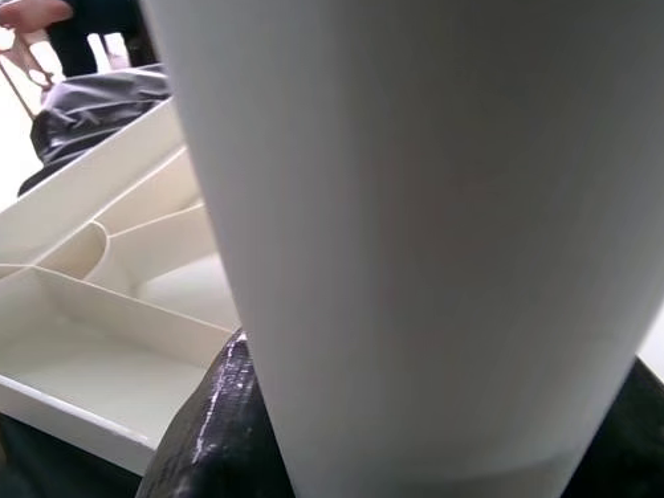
the point at [581, 213] distance to camera: 4.8 centimeters.
the point at [453, 217] observed depth: 4.9 centimeters.
camera-to-point at [442, 296] distance: 5.3 centimeters.
foreground pick, the point at [325, 89] vs the point at [199, 394]: The point at [325, 89].
the point at [479, 156] camera range: 4.5 centimeters.
the point at [253, 411] to the point at [199, 394] straight line: 0.9 centimeters.
est. distance the point at [325, 89] to the point at [453, 217]: 1.6 centimeters.
